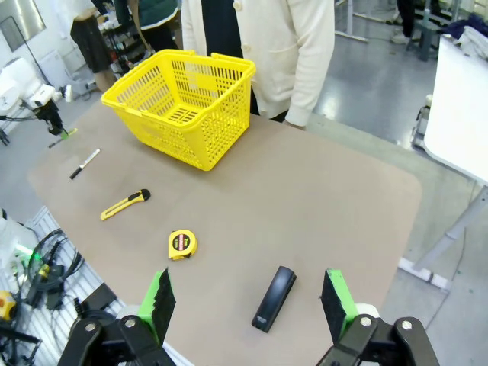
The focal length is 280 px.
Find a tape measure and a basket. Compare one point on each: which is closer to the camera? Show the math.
Tape measure: pixel (181, 244), depth ≈ 54.6 cm
Basket: pixel (184, 102), depth ≈ 83.9 cm
Comparison: 54.6 < 83.9
Closer: tape measure
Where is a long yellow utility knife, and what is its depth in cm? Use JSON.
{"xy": [142, 194], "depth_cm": 65.3}
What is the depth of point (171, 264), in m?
0.546
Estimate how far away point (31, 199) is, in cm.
203.9
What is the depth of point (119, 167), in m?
0.743
